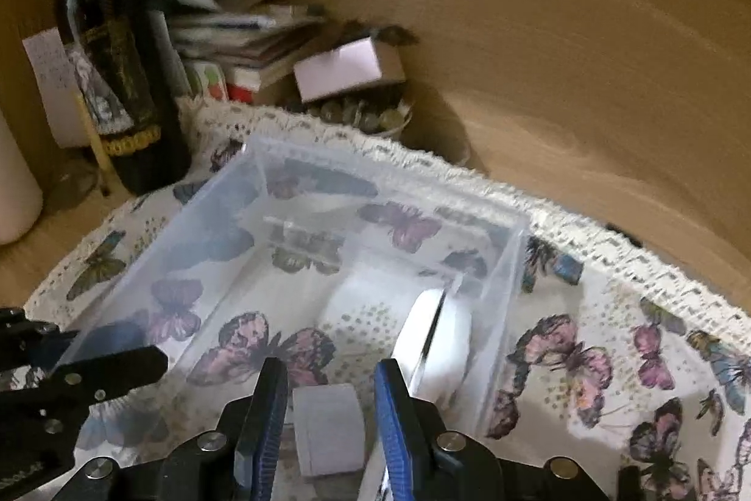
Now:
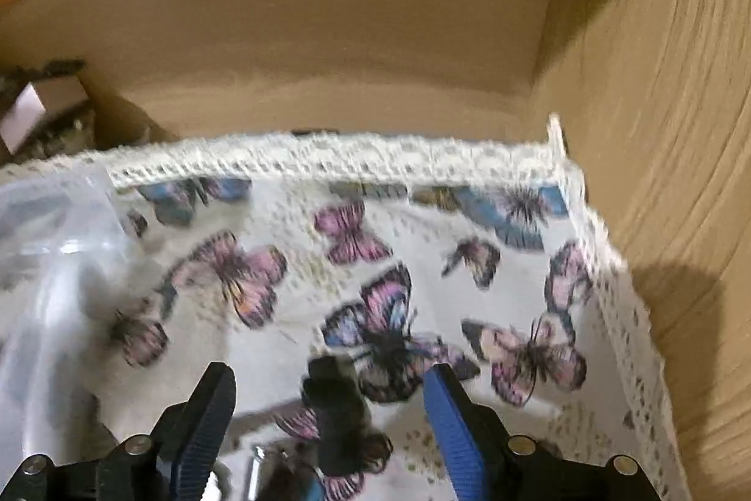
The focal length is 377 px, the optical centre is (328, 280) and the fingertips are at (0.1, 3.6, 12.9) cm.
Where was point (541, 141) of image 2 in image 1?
out of view
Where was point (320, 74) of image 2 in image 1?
[642, 179]
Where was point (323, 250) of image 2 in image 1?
[637, 367]
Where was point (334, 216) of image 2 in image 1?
[646, 337]
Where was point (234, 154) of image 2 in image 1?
[574, 233]
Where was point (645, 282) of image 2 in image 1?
out of view
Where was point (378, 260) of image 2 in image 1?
[666, 390]
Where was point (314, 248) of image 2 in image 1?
[631, 363]
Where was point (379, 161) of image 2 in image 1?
[674, 293]
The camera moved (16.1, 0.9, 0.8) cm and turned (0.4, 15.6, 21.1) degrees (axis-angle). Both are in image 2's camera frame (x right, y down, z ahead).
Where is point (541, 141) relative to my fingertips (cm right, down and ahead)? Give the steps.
Same point in image 1: out of view, so can't triangulate
Depth: about 26.0 cm
Right of the camera: about 17.7 cm
Down from the camera: about -11.5 cm
Offset = (right, down, depth) - fingertips = (17.7, -11.5, 26.0) - (0.1, 3.6, 12.9) = (17.6, -15.1, 13.1) cm
Between the fingers? no
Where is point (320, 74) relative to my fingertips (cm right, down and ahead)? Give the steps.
Same point in image 1: (642, 179)
Lens distortion: too large to triangulate
Depth: about 28.8 cm
Right of the camera: about -0.6 cm
Down from the camera: about -17.6 cm
Offset = (right, down, depth) - fingertips = (-0.6, -17.6, 28.8) - (0.1, 3.6, 12.9) = (-0.7, -21.2, 15.9) cm
Between the fingers? no
